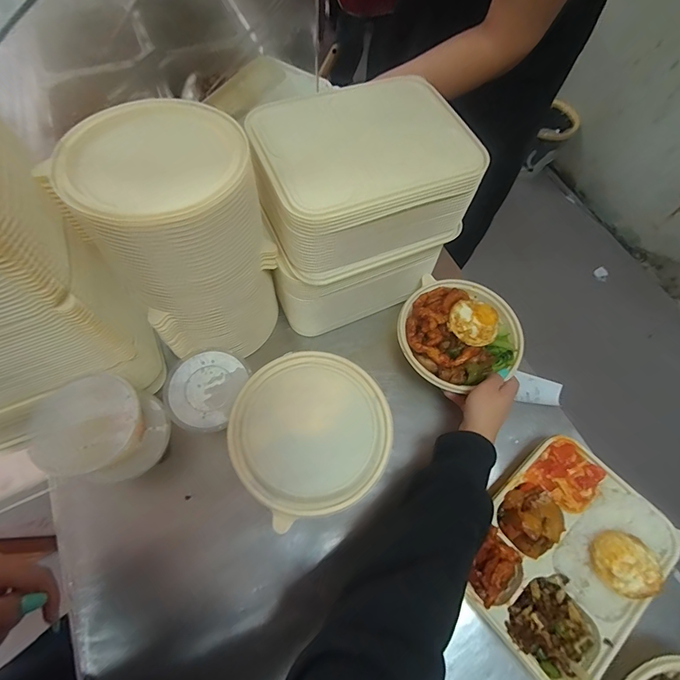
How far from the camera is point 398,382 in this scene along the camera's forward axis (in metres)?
0.58

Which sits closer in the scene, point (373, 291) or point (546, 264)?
point (373, 291)

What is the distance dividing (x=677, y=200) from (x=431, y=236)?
1500mm

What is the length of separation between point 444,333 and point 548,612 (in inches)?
13.67

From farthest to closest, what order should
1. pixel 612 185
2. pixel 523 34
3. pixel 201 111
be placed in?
pixel 612 185, pixel 523 34, pixel 201 111

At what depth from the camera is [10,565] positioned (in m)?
0.30

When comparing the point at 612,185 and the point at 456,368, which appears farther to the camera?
the point at 612,185

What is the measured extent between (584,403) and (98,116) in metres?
1.89

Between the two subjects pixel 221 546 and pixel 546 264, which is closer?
pixel 221 546

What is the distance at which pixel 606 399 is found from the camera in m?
1.60

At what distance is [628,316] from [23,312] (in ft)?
6.15

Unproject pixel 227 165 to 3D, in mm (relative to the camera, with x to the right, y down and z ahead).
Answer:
(-108, -168, 362)

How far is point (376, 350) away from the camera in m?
0.60

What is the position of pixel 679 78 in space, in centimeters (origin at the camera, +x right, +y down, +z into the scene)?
(113.5, -87.4, 125.4)

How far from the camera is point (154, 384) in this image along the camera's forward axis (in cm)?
53.0

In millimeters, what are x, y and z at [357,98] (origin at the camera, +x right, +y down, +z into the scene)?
(22, -301, 469)

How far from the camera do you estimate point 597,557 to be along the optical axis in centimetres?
43.7

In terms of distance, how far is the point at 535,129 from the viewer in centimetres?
94.9

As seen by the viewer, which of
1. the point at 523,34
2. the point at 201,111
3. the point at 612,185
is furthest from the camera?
the point at 612,185

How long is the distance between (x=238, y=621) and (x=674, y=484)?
175.8 cm

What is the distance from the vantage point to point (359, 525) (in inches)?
19.17

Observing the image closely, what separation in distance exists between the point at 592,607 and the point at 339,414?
1.195 ft

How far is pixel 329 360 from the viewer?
452 millimetres
